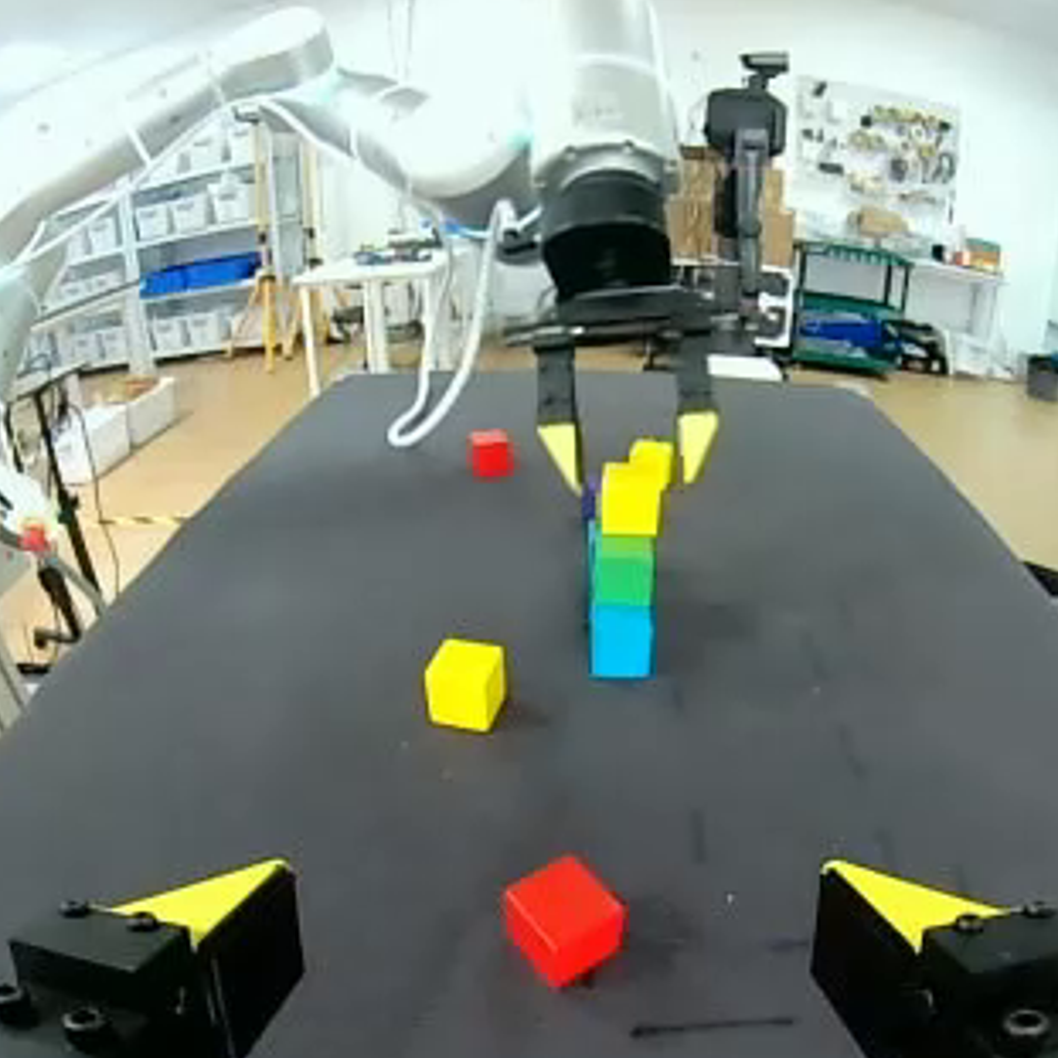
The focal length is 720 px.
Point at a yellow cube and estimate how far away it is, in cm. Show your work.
Location: (467, 678)
Endpoints: (466, 641), (466, 729)
Span in the image = 729 - 641 = 88 px
Physical span ≈ 4.3 cm
Distance = focal length * physical span / span in the image = 720 * 4.3 / 88 = 35.2 cm
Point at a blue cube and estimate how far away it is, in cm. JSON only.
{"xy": [617, 627], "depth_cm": 37.1}
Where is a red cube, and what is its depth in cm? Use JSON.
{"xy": [566, 916], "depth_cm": 22.7}
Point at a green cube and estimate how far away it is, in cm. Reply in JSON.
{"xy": [617, 559], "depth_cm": 36.8}
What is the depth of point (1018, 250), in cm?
387.1
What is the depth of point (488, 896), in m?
0.267
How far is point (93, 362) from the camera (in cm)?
403.5
